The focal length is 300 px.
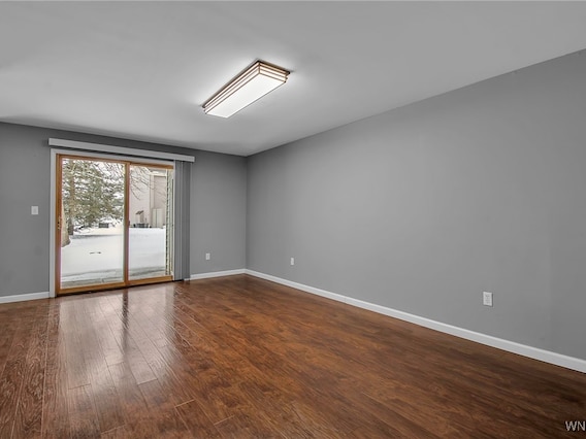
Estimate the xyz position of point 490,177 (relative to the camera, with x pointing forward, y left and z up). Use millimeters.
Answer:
(2830, -1877, 396)

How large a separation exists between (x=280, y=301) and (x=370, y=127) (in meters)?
2.70

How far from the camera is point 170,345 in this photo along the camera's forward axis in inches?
110

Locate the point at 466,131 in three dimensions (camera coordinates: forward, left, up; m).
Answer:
(3.00, -1.75, 0.89)

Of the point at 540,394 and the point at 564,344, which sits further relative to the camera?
the point at 564,344

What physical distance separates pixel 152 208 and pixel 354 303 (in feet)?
12.8

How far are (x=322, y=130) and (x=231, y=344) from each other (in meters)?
3.23

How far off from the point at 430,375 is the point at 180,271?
15.1 ft

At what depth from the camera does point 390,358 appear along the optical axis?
2552 millimetres

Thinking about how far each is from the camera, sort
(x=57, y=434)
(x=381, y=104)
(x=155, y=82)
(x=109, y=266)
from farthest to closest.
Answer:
1. (x=109, y=266)
2. (x=381, y=104)
3. (x=155, y=82)
4. (x=57, y=434)

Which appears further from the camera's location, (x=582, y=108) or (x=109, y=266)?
(x=109, y=266)

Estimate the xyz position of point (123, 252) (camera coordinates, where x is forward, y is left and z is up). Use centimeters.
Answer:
(512, 286, -57)

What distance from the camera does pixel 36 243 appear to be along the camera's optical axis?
441 centimetres

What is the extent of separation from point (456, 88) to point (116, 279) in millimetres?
5591

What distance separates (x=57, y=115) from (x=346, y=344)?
4.50 meters

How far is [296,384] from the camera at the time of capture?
7.03 feet

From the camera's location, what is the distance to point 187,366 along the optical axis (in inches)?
94.7

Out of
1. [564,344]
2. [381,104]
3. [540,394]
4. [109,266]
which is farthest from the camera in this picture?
[109,266]

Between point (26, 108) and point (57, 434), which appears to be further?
point (26, 108)

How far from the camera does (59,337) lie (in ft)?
9.79

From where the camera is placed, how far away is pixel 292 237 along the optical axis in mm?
5251

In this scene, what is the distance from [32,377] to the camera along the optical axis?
7.33ft

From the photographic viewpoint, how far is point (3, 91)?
317 centimetres
